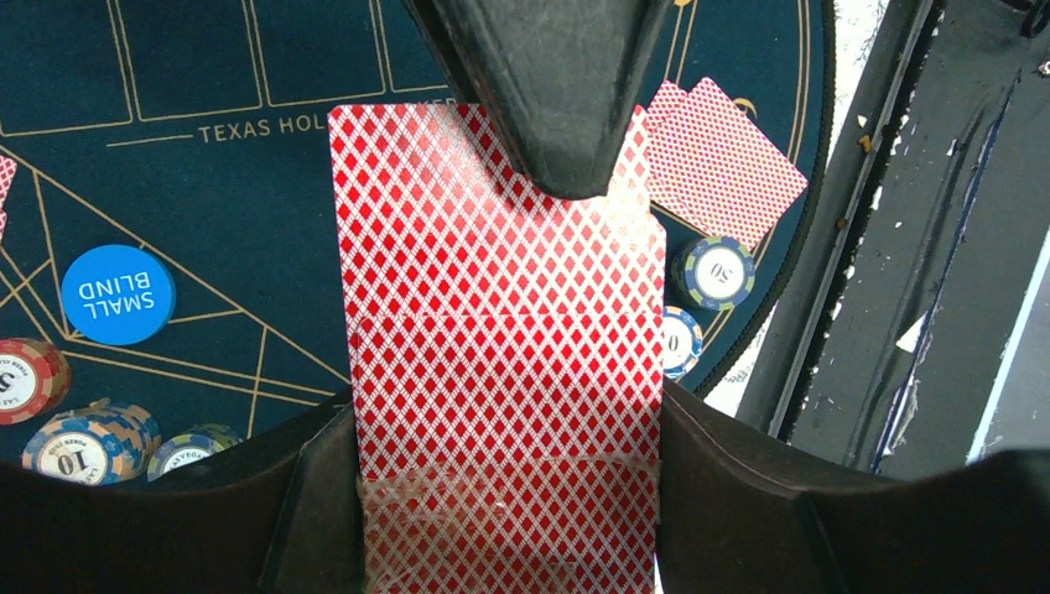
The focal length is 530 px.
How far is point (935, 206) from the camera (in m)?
0.330
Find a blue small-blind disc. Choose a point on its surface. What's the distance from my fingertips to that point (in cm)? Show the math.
Where the fingertips would meet: pixel (519, 369), depth ≈ 14.9 cm
Blue small-blind disc: pixel (118, 293), depth ≈ 26.1 cm
Forward = object depth - fingertip depth = 26.1 - 14.9 = 11.2 cm
Right of the fingertips ≈ -20.1 cm
Down from the fingertips ≈ -2.3 cm
Distance = √(forward² + right² + down²) = √(11.2² + (-20.1)² + (-2.3)²) = 23.1 cm
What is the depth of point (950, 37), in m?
0.327
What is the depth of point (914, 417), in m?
0.331
